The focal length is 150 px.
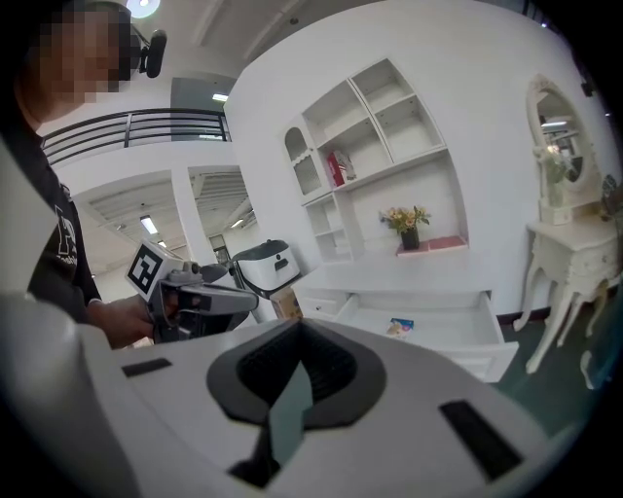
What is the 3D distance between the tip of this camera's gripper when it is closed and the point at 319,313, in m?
0.82

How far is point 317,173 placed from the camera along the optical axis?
3.134ft

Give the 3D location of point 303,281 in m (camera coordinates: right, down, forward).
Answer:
(-0.020, 0.225, 0.984)

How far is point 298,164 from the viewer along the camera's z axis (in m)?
1.04

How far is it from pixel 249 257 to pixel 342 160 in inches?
42.47

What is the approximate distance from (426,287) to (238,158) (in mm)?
2575

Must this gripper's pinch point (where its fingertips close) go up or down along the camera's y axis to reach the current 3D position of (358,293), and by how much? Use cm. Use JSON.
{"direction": "down", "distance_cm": 15.2}

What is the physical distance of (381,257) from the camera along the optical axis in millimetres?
901

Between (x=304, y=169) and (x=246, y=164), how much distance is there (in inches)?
50.72

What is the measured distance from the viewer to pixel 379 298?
0.62 meters

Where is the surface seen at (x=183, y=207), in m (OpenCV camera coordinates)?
(-1.461, -0.487, 1.429)

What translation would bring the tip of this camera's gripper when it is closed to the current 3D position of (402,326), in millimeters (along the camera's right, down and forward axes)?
(365, 237, 348)

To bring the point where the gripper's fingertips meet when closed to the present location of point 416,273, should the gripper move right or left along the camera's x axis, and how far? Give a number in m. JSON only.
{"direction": "right", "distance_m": 0.499}

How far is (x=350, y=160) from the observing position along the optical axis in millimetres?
997

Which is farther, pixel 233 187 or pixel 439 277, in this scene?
pixel 233 187

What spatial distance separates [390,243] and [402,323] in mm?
677

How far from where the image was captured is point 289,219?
1.62 m

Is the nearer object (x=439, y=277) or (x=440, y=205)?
(x=439, y=277)

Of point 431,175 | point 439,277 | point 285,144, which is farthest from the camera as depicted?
point 285,144

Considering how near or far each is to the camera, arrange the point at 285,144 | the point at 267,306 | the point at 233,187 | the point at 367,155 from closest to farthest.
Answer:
the point at 367,155 → the point at 285,144 → the point at 267,306 → the point at 233,187

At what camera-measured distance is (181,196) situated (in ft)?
4.63

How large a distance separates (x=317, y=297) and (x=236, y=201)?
4082mm

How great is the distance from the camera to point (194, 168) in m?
1.55

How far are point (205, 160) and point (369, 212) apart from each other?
7.053 ft

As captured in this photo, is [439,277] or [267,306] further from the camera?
[267,306]

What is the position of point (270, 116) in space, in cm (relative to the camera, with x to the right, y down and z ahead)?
(-40.0, -147.2, 129.1)

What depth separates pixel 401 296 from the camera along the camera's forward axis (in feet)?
1.81
